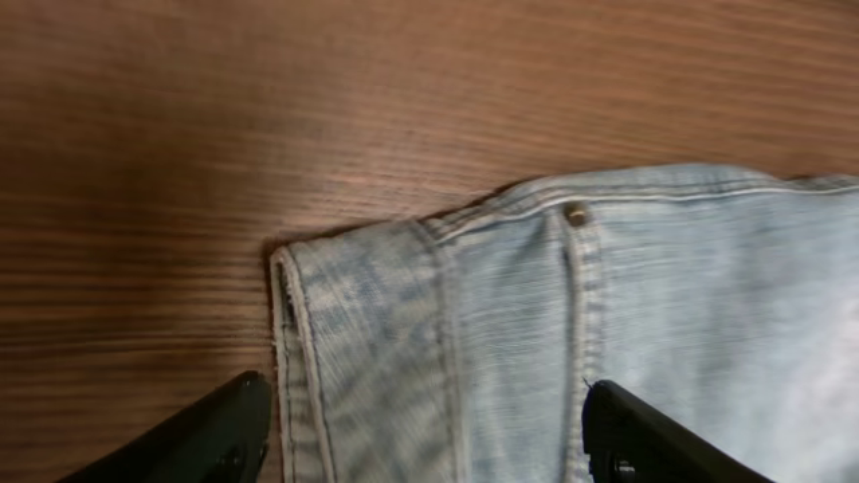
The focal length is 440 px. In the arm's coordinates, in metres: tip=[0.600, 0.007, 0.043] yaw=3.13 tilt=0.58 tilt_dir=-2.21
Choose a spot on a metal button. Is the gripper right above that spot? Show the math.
Metal button: at (573, 209)
Going straight down, the gripper lands at: (382, 356)
Error right in the picture ≈ 0.066 m
Error up in the picture ≈ 0.046 m
Picture right, in the arm's axes = (cos(yaw), sin(yaw)) = (cos(3.13), sin(3.13)) = (-1.000, 0.012)
Picture up, in the arm's axes = (-sin(yaw), cos(yaw)) = (-0.012, -1.000)
Move = error right × picture right + error up × picture up = 0.066 × (-1.000, 0.012) + 0.046 × (-0.012, -1.000) = (-0.067, -0.045) m
New position = tip + move = (0.600, 0.007) + (-0.067, -0.045) = (0.533, -0.038) m
Distance to move = √((-0.067)² + (-0.045)²) = 0.081 m
Lined up (within 0.02 m)? 0.081 ≥ 0.02, so no
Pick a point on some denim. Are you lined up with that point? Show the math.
Denim: at (454, 315)
Going straight down, the gripper lands at: (382, 356)
Error right in the picture ≈ 0.023 m
Error up in the picture ≈ 0.011 m
Picture right, in the arm's axes = (cos(yaw), sin(yaw)) = (cos(3.13), sin(3.13)) = (-1.000, 0.012)
Picture up, in the arm's axes = (-sin(yaw), cos(yaw)) = (-0.012, -1.000)
Move = error right × picture right + error up × picture up = 0.023 × (-1.000, 0.012) + 0.011 × (-0.012, -1.000) = (-0.023, -0.011) m
New position = tip + move = (0.600, 0.007) + (-0.023, -0.011) = (0.577, -0.004) m
Distance to move = √((-0.023)² + (-0.011)²) = 0.025 m
Lined up (within 0.02 m)? 0.025 ≥ 0.02, so no
